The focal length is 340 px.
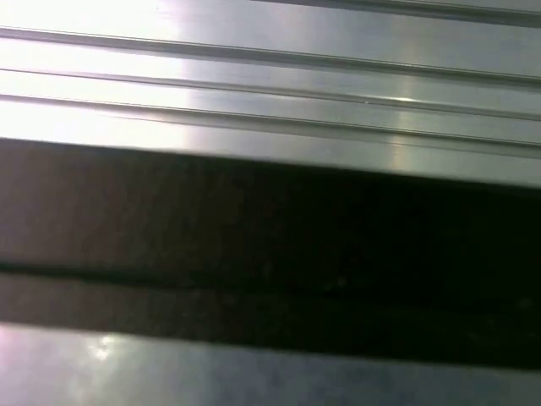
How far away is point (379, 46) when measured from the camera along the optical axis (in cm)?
19.1

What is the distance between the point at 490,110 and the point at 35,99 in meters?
0.26

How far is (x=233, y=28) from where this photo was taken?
0.19 m

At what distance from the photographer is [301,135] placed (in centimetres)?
19.5

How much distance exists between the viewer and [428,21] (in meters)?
0.19

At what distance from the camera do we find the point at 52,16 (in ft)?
0.63

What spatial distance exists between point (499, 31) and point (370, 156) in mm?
103

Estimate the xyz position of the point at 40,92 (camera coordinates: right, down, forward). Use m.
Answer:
(-0.133, -0.067, 0.192)

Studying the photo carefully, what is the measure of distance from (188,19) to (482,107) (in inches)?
6.98

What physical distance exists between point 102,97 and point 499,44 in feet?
0.76

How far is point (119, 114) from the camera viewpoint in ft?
0.64

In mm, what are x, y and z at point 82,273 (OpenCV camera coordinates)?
(-99, 35, 175)

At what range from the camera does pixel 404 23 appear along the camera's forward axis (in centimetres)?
19.1

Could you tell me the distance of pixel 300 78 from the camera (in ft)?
0.63

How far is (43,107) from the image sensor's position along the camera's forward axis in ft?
0.63

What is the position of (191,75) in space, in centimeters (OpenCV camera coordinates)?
(-4.5, -7.7, 19.4)

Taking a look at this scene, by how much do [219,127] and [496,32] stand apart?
0.17 m

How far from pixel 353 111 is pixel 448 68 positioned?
0.06 metres
